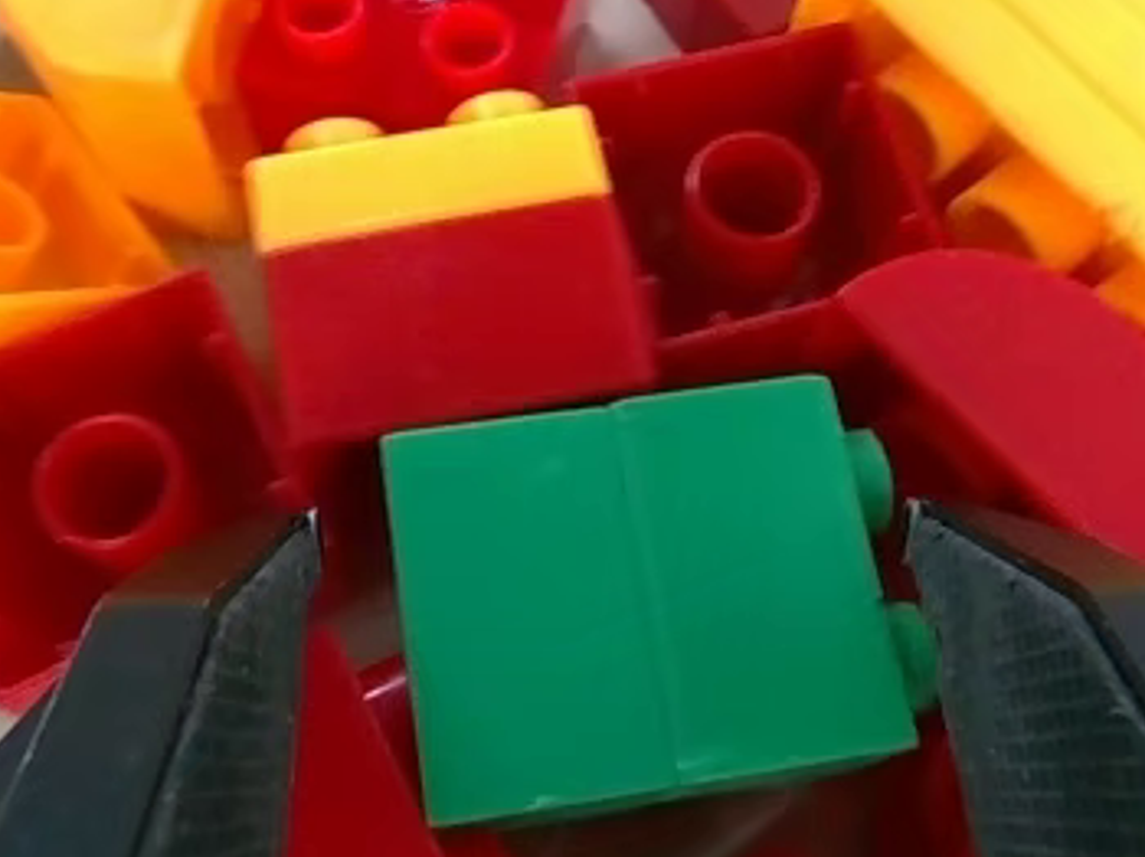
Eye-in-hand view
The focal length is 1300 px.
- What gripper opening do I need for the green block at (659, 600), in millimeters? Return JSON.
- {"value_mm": 36}
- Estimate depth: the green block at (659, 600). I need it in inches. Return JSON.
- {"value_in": 3.8}
